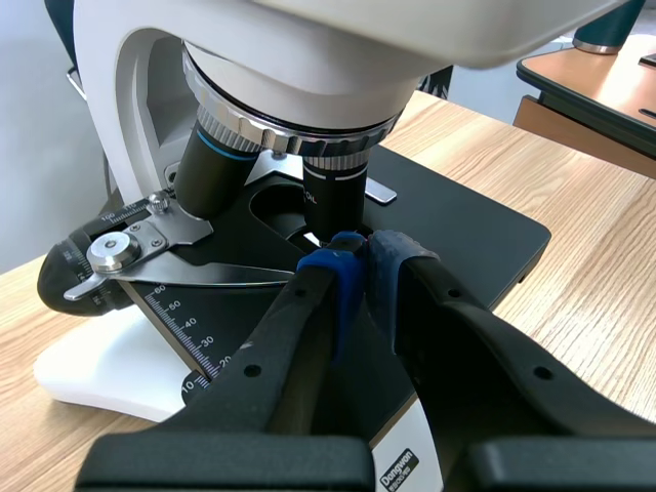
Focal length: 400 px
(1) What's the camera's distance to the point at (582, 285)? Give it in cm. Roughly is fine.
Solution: Roughly 39cm from the viewpoint.
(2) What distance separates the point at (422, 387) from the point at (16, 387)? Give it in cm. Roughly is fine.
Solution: Around 35cm, point to point.
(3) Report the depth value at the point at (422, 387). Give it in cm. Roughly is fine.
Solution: 10cm, roughly.
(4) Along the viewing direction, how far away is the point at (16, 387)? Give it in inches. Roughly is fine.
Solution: Looks like 12in.
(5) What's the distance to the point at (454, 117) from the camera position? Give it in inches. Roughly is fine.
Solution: Approximately 25in.
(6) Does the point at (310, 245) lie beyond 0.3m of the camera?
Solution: No.
